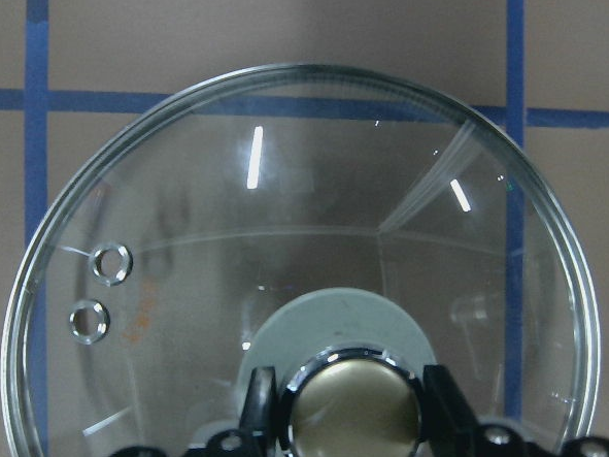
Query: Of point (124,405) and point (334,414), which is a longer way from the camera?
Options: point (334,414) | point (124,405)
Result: point (124,405)
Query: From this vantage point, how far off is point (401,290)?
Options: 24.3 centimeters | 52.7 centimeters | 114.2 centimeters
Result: 24.3 centimeters
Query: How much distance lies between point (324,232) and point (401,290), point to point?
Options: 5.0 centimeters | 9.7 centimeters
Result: 5.0 centimeters
